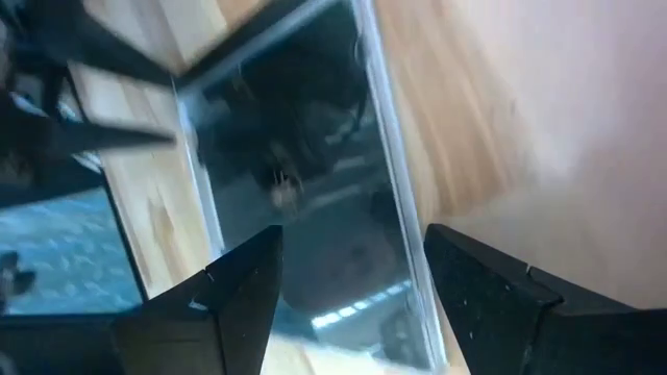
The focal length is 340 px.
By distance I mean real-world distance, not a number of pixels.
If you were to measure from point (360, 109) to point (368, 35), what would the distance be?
2.3cm

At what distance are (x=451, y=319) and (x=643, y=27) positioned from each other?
7.7 cm

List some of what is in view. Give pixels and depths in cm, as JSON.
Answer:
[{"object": "case", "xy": [302, 198], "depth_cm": 13.7}]

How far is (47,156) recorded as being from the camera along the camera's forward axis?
0.509 ft

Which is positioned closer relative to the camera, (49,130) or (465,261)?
(465,261)

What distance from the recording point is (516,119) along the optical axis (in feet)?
0.271

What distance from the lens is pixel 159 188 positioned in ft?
0.754

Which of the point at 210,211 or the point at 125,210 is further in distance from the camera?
the point at 125,210

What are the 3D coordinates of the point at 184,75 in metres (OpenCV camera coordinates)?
(-0.079, -0.061, 0.180)

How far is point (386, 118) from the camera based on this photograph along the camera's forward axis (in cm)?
10.6

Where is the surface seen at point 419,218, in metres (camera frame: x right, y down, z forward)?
(0.027, 0.009, 0.105)

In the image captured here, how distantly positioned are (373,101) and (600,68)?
0.057 meters

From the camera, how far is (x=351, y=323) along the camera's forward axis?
0.435ft

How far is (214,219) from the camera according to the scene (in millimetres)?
187

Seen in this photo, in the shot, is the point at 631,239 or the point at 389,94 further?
the point at 389,94

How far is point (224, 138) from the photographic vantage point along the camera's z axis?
6.50 inches

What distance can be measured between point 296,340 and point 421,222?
0.305 feet

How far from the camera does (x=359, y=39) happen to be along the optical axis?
10.8cm
